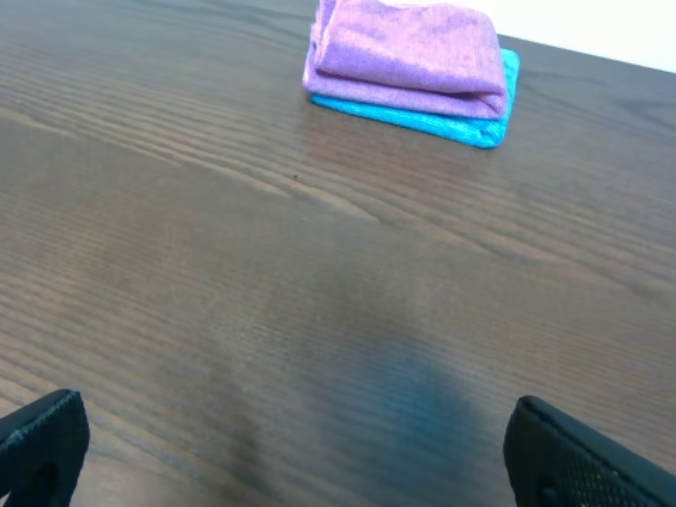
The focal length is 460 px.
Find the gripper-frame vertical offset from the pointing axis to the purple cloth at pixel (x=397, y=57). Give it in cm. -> up by 6 cm
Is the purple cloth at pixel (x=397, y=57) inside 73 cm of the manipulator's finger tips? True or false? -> true
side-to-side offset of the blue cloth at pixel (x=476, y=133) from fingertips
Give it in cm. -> right by 14 cm
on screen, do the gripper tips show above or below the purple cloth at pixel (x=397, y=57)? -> below
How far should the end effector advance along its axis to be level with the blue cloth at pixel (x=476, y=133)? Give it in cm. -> 29 cm
